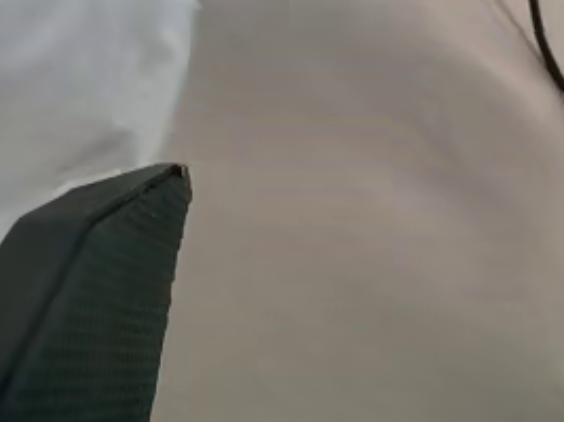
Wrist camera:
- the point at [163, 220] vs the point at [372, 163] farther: The point at [372, 163]
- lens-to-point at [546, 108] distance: 35.7 centimetres
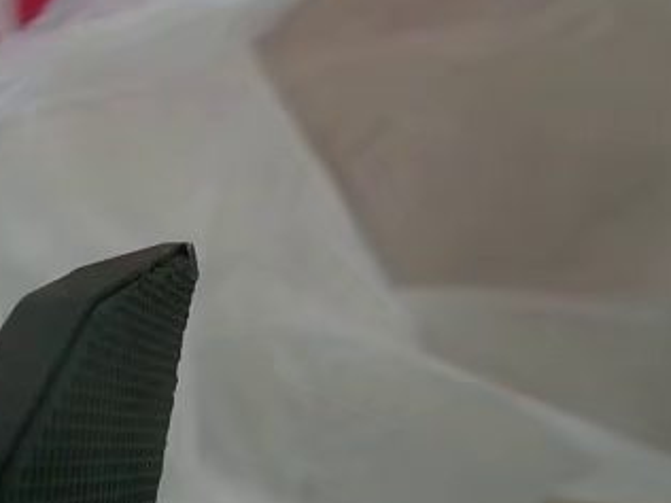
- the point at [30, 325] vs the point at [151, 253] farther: The point at [151, 253]
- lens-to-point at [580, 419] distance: 15.3 centimetres
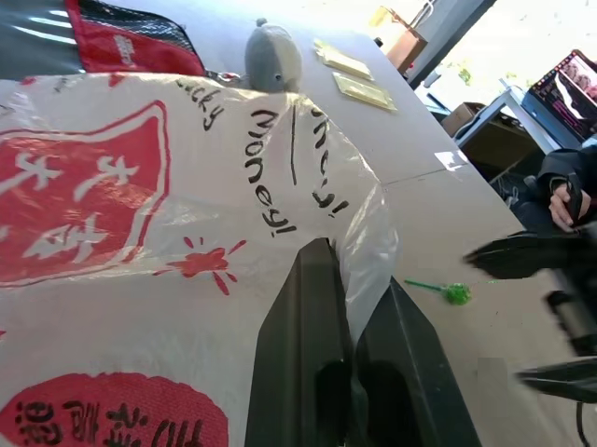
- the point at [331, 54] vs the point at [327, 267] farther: The point at [331, 54]
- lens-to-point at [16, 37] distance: 28.9 centimetres
